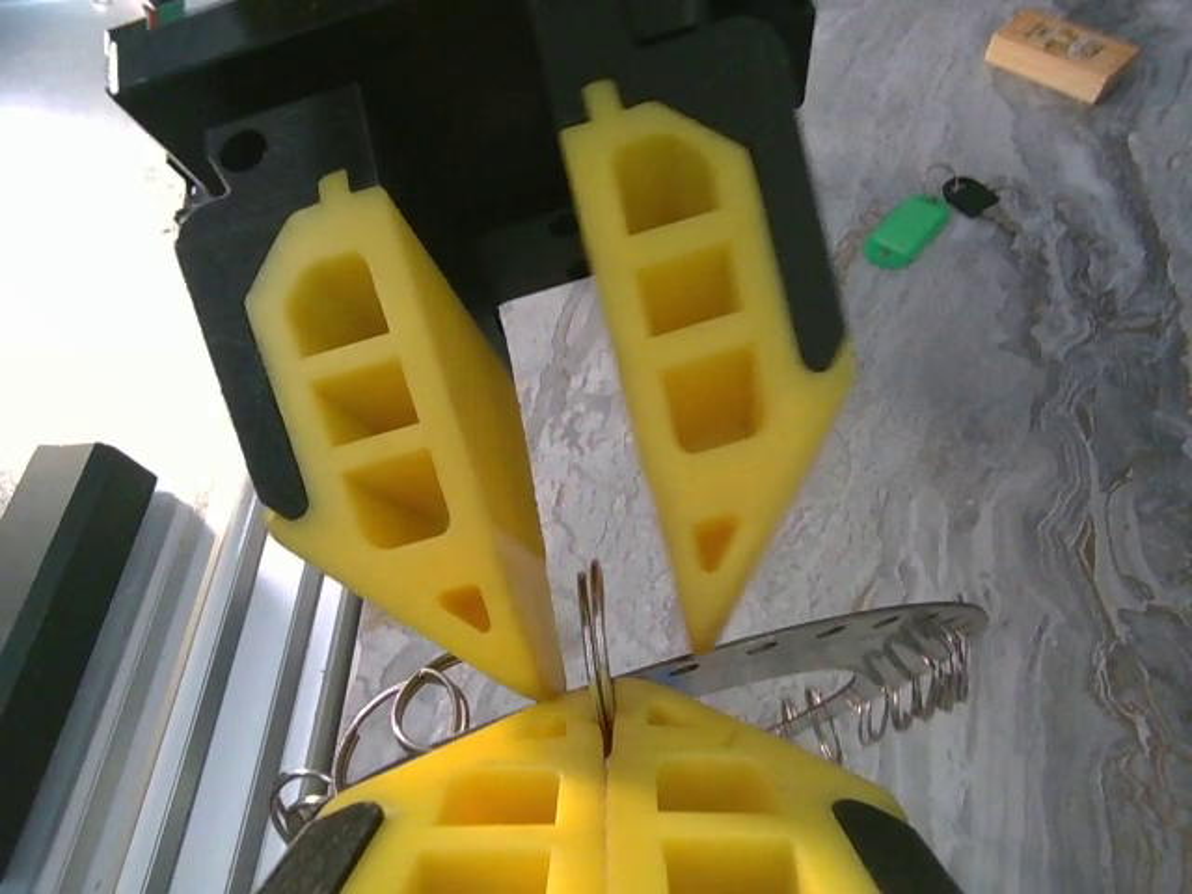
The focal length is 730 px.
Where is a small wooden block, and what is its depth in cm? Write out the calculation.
Location: (1058, 47)
Edge pixels: (999, 30), (1119, 78)
Size in pixels = √((1119 − 999)² + (78 − 30)²) = 129 px
Real size ≈ 6.1 cm
Distance = focal length × real size / size in pixels = 730 × 6.1 / 129 = 34.5 cm
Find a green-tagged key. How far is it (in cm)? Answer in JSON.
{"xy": [907, 230], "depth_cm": 32.3}
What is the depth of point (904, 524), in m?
0.260
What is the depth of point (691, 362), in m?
0.079
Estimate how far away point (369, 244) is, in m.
0.081
